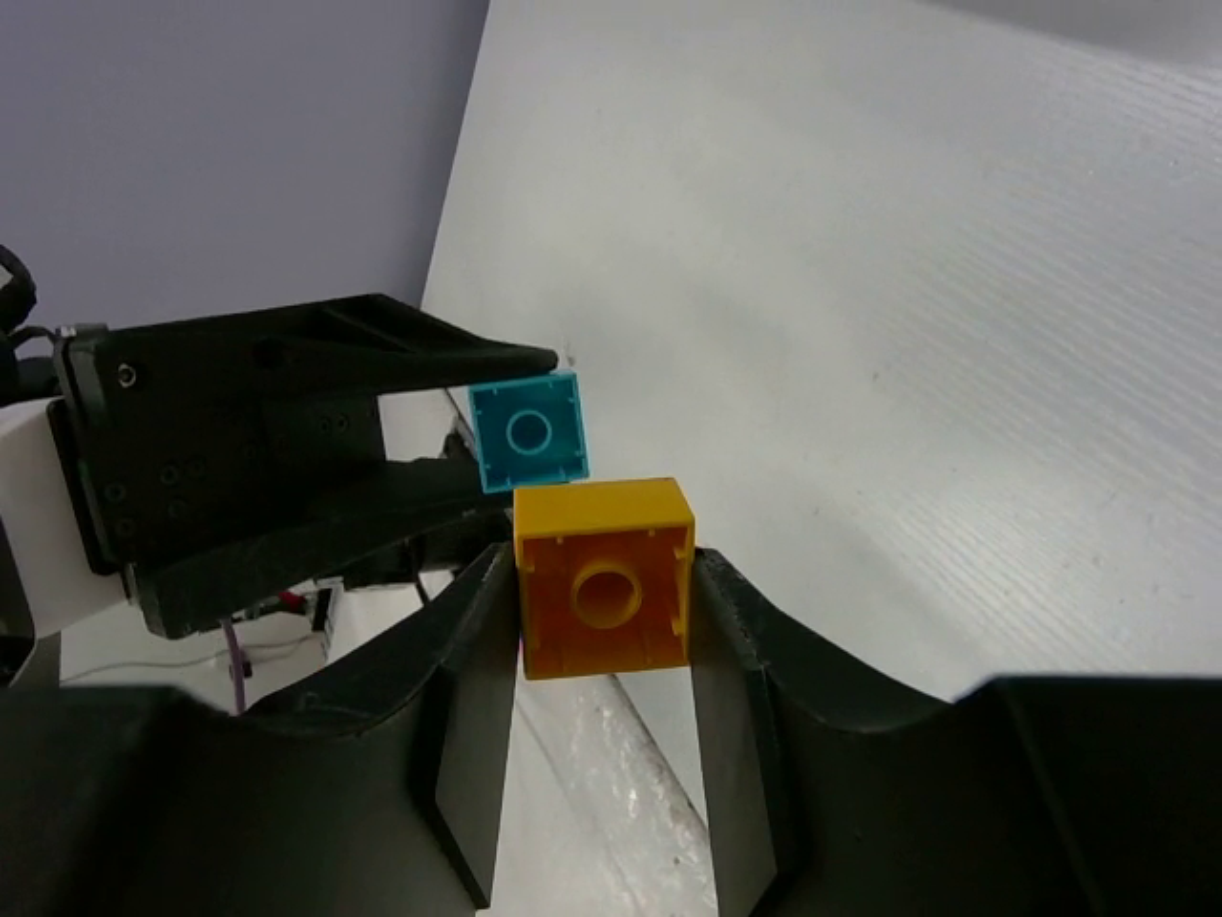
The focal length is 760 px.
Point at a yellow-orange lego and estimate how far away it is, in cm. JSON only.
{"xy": [604, 549], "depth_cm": 13.2}
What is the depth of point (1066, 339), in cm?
25.6
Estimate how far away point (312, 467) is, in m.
0.24
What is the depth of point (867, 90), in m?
0.32
